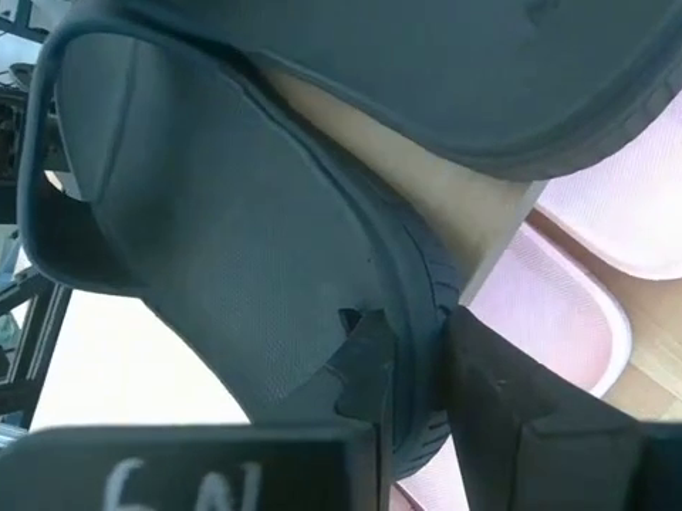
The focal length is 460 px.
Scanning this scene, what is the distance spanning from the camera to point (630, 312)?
0.705 feet

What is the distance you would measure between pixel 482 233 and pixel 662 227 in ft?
0.397

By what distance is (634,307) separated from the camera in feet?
0.700

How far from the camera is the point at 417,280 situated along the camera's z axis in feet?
0.320

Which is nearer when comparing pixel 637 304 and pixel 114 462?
pixel 114 462

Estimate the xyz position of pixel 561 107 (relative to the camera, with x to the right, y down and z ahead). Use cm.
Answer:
(4.0, -2.7, 7.9)

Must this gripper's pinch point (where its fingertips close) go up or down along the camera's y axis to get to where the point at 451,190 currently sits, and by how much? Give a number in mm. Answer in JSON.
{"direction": "up", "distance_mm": 35}

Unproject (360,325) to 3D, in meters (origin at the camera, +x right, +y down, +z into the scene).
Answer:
(0.004, 0.014, 0.091)

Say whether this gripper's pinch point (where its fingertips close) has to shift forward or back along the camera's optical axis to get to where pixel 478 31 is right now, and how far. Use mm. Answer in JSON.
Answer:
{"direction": "back", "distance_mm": 21}

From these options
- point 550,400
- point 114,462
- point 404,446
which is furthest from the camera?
point 404,446

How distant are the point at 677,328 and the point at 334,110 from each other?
0.191m

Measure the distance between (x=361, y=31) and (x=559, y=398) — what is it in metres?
0.087

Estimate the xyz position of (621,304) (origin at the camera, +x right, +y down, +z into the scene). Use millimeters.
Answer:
(140, 24, 217)

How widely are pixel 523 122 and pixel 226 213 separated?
0.295 ft

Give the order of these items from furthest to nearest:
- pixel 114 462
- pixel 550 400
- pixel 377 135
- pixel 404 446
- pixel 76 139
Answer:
pixel 76 139, pixel 377 135, pixel 404 446, pixel 550 400, pixel 114 462

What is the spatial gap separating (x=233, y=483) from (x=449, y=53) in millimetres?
86

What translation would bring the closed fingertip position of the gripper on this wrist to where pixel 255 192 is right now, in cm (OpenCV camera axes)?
(-4.4, -3.6, 2.5)

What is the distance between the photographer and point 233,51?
0.448 feet

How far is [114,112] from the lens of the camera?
6.94 inches

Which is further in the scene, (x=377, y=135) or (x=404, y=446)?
(x=377, y=135)

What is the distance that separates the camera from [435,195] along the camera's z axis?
120 mm

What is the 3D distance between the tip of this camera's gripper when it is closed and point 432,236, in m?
0.023

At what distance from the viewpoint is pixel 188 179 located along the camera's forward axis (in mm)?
154

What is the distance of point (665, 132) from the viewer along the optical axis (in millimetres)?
182

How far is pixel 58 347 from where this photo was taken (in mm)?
298

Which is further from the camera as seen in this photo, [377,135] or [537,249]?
[537,249]

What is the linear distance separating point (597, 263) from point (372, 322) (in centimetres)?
17.0
